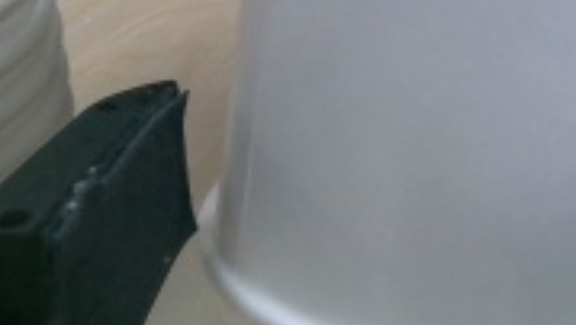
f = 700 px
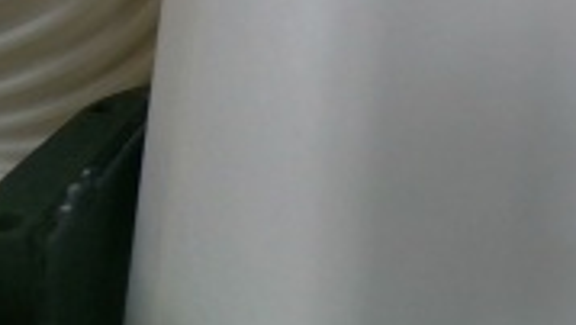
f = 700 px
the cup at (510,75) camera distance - 55 mm
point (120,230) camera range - 83 mm
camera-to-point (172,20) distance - 71 mm
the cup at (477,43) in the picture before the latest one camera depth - 75 mm
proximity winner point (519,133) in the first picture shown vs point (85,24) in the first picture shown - point (519,133) in the first picture shown
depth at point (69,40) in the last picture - 130 mm
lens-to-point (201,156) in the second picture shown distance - 66 mm
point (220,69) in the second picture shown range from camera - 64 mm
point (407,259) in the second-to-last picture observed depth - 86 mm
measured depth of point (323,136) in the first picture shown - 86 mm
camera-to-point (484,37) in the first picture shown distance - 75 mm
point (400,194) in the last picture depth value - 58 mm
